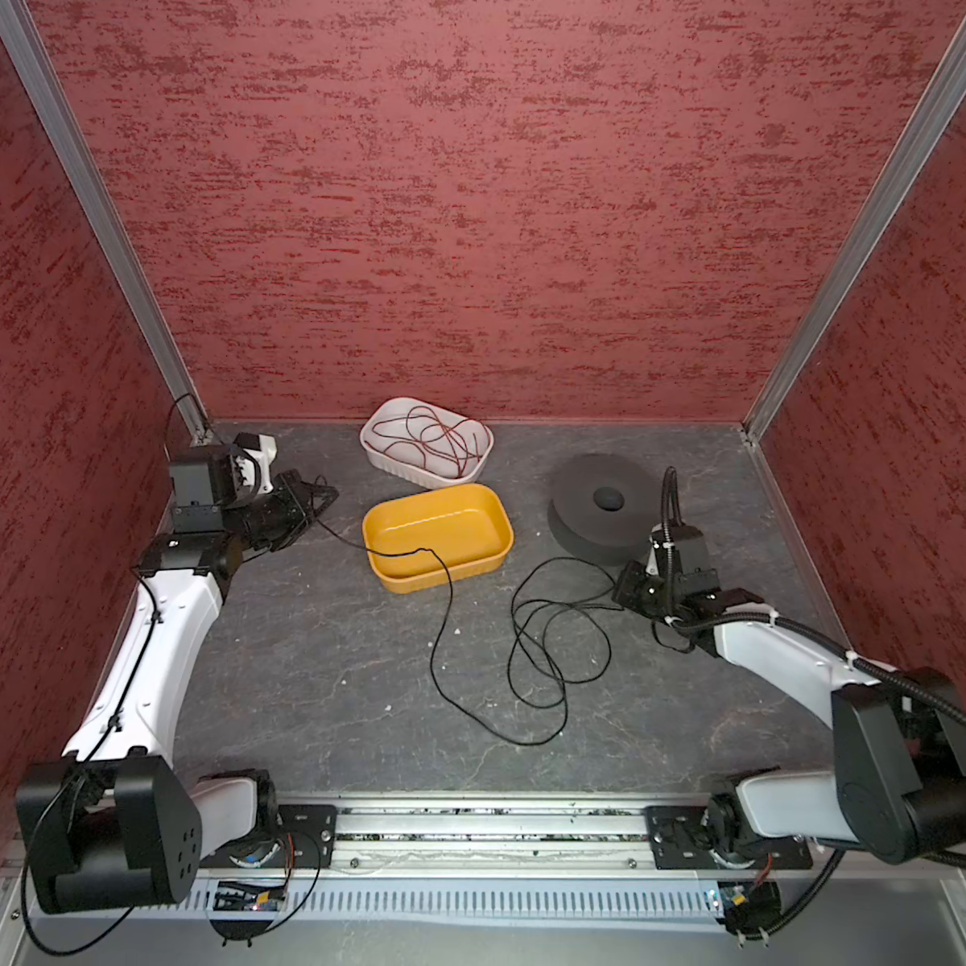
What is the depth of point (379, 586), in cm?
98.8
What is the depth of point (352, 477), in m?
1.151
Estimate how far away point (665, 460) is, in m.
1.186
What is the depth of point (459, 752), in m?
0.833
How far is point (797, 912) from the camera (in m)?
0.702
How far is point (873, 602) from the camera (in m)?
0.928
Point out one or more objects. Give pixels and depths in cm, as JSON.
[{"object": "black cable", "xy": [497, 737], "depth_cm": 83.7}, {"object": "yellow plastic tray", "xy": [468, 529], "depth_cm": 106.8}, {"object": "aluminium mounting rail", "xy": [394, 833], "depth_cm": 77.2}]
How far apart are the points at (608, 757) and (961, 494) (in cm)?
59.1
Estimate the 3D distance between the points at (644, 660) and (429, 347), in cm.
67.0
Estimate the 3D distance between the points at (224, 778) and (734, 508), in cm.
95.2
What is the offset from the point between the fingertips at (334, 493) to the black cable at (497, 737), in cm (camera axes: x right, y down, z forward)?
22.6, 35.2, 3.6
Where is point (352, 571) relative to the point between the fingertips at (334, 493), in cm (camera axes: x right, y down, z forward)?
-1.2, 14.2, 22.0
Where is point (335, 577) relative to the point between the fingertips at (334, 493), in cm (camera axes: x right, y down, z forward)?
-4.1, 15.2, 21.0
